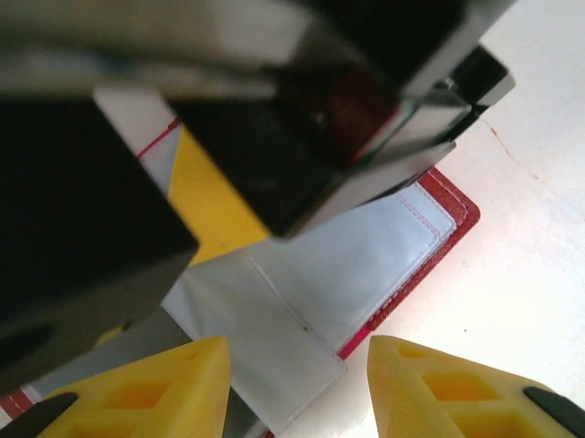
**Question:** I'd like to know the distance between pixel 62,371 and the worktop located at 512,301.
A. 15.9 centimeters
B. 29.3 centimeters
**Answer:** A.

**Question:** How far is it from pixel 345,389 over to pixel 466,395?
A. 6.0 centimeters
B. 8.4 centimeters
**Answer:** A.

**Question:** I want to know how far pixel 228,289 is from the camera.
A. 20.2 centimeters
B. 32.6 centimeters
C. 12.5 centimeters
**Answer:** C.

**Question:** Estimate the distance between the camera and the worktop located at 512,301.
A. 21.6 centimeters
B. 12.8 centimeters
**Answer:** B.

